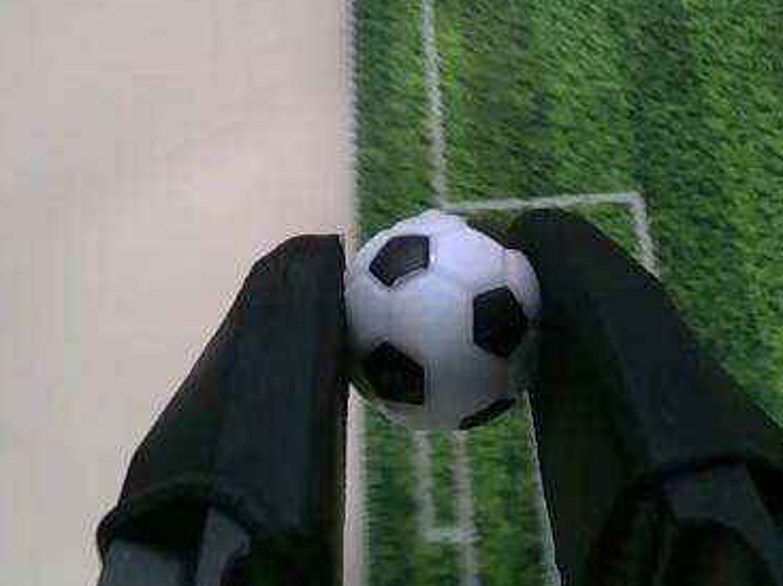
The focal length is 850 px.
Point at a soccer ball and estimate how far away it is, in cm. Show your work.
Position in the image: (440, 301)
Opposite edges: (442, 214), (442, 429)
Apparent size = 429 - 214 = 215 px
Physical size ≈ 2.2 cm
Depth = focal length × physical size / apparent size = 850 × 2.2 / 215 = 8.7 cm
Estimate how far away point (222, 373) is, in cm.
7.1
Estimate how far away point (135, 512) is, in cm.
6.0
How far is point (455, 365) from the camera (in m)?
0.08
